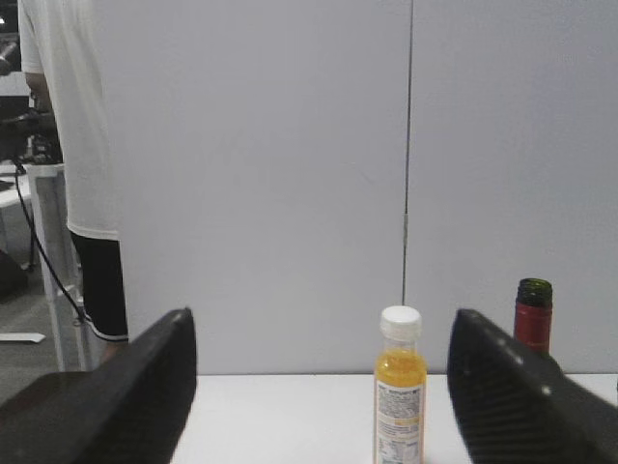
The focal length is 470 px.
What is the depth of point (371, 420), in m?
0.539
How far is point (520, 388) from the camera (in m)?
0.084
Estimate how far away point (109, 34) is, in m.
0.542
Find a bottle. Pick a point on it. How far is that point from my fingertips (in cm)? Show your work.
Where the fingertips would meet: at (320, 345), depth ≈ 12.0 cm
Bottle: at (400, 366), depth ≈ 42.9 cm
Ahead = object depth − fingertip depth = 42.9 − 12.0 = 30.9 cm
Right of the fingertips ≈ 7.8 cm
Down from the fingertips ≈ 10.2 cm
Straight-line distance = √(ahead² + right² + down²) = √(30.9² + 7.8² + 10.2²) = 33.5 cm
